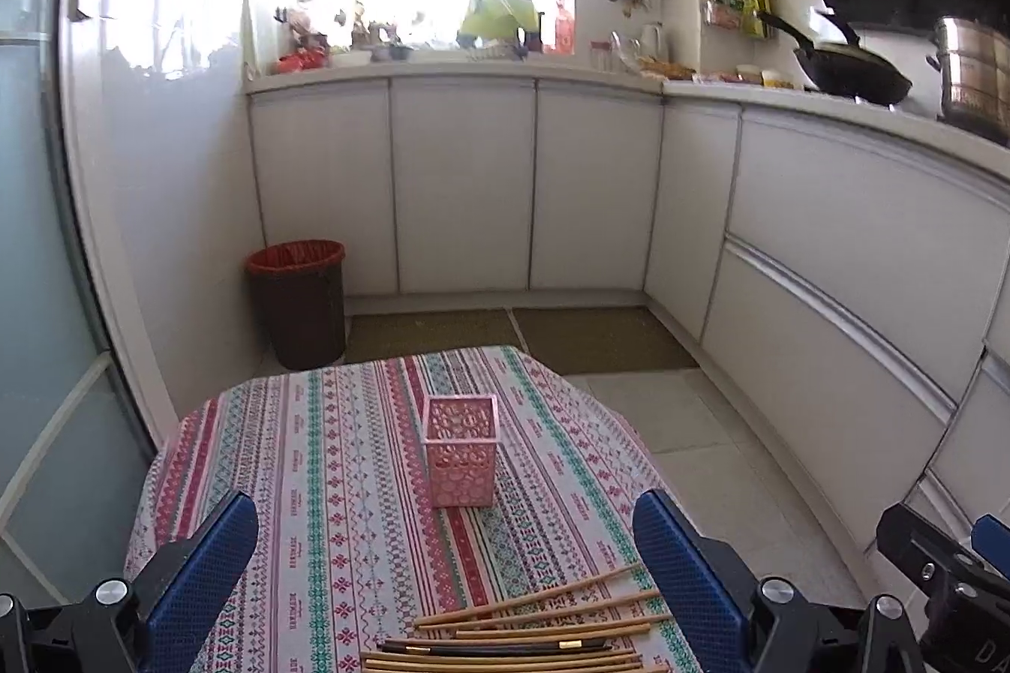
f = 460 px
Sanity check: how long is the pink perforated holder really? In metres, please. -> 0.121
Width of the pink perforated holder please. In metres, please. -> 0.069
need distance the patterned tablecloth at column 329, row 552 to the pink perforated holder at column 460, row 451
In metres, please. -> 0.173
